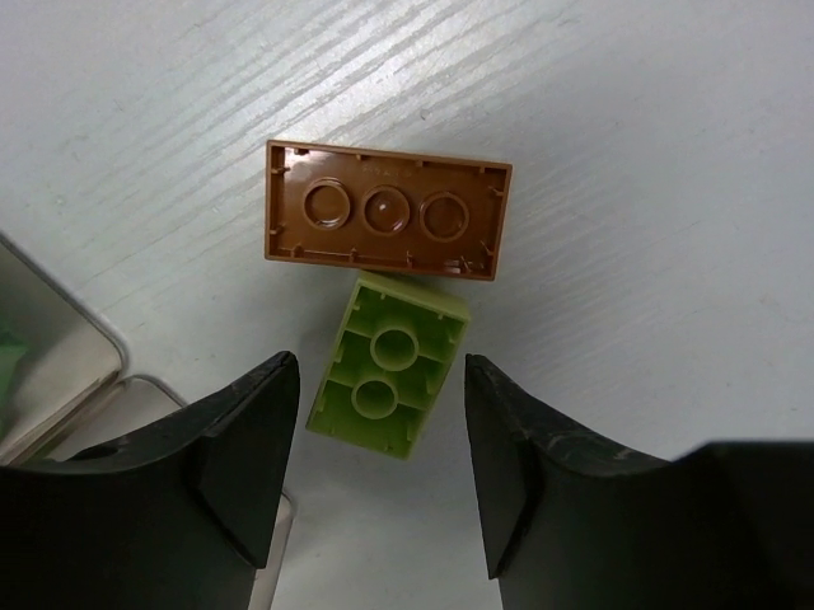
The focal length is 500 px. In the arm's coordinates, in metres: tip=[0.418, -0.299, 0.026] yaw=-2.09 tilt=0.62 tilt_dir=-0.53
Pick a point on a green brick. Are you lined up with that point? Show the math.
Green brick: pixel (402, 329)
Where the gripper would land, going straight down: (379, 365)
Gap right in the image ~ 0.006 m
Gap up in the image ~ 0.015 m
Image right, in the arm's axes = (cos(yaw), sin(yaw)) = (cos(-2.09), sin(-2.09)) = (-0.496, -0.868)
Image up, in the arm's axes = (-sin(yaw), cos(yaw)) = (0.868, -0.496)
Move = gap right * image right + gap up * image up = 0.006 * (-0.496, -0.868) + 0.015 * (0.868, -0.496) = (0.010, -0.013) m
Goal = tip + move = (0.418, -0.299) + (0.010, -0.013) = (0.428, -0.312) m
Distance to move = sqrt(0.010**2 + (-0.013)**2) = 0.016 m
Lined up (within 0.02 m)? 0.016 < 0.02, so yes
